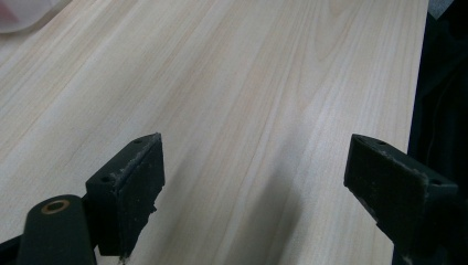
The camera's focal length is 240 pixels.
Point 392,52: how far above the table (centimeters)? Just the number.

0.0

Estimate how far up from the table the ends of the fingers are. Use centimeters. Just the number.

1.6

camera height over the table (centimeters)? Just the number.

12.3

